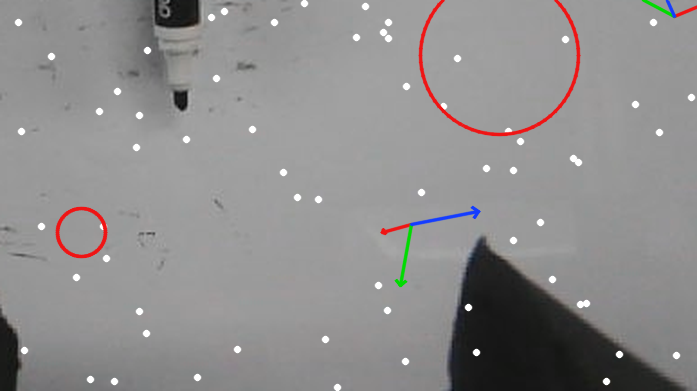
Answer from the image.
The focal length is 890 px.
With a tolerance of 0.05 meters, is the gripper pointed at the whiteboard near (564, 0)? no
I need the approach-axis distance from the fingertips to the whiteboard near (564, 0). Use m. 0.192 meters
